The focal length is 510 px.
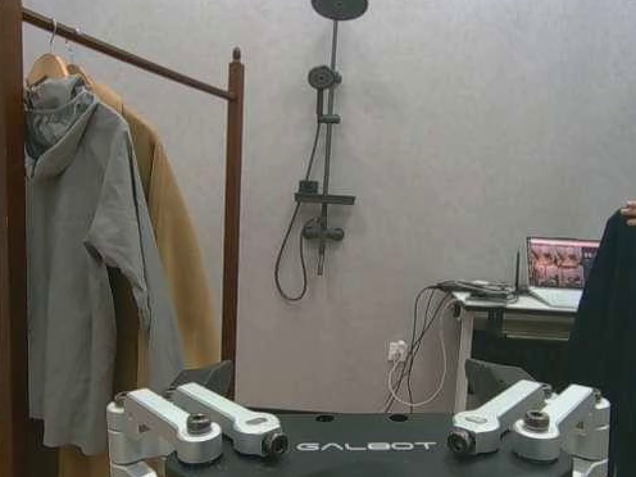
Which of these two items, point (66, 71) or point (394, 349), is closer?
point (66, 71)

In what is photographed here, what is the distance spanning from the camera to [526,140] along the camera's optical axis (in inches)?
90.87

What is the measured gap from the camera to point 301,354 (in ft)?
7.967

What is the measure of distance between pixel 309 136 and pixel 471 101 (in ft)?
2.473

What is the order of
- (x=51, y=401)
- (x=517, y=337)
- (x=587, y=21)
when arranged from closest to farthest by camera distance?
(x=51, y=401) < (x=517, y=337) < (x=587, y=21)

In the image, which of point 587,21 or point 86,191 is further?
point 587,21

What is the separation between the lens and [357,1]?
77.08 inches

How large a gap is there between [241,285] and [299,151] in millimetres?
686

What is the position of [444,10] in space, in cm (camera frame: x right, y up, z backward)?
(56.9, 102.5, -228.9)

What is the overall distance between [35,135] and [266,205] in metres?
1.476

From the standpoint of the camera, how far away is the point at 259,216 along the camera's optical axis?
239.4 centimetres

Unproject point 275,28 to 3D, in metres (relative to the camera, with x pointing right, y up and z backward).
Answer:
(-0.195, 0.957, -2.332)

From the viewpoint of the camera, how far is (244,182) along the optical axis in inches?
93.85

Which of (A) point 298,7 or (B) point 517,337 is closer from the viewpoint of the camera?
(B) point 517,337

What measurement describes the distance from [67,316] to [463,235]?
184.3 cm

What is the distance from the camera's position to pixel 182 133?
7.835 feet

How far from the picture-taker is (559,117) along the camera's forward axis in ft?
7.523

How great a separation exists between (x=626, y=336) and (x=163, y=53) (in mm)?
2166

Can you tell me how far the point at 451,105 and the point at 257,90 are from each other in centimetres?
89.7

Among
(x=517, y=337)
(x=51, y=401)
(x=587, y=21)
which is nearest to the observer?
(x=51, y=401)

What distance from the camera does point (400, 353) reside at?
239.9 centimetres

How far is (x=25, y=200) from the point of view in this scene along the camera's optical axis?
937 millimetres

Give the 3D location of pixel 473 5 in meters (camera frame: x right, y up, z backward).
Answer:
(0.700, 1.045, -2.280)
